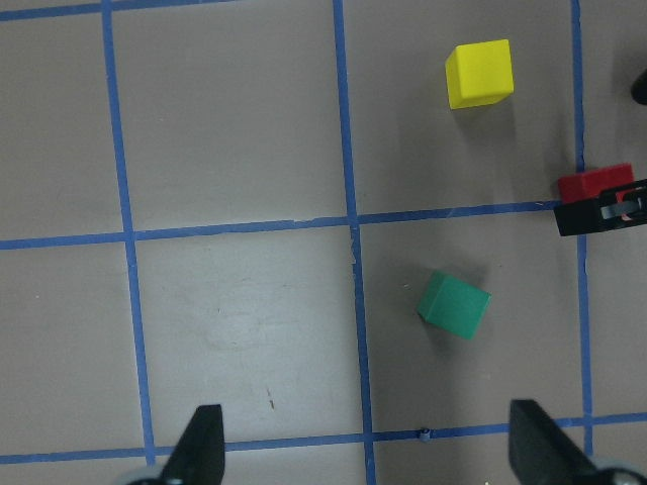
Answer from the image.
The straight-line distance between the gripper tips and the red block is 15.2 in.
